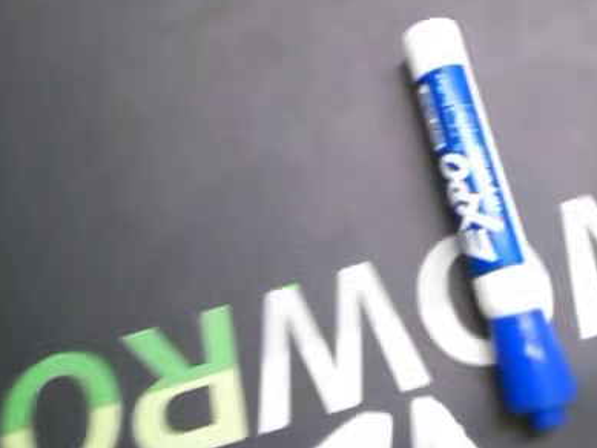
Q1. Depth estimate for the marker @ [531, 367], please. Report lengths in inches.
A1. 5.2 in.

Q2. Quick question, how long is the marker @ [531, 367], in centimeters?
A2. 11.7 cm.

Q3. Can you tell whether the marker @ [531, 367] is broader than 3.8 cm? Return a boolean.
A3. False

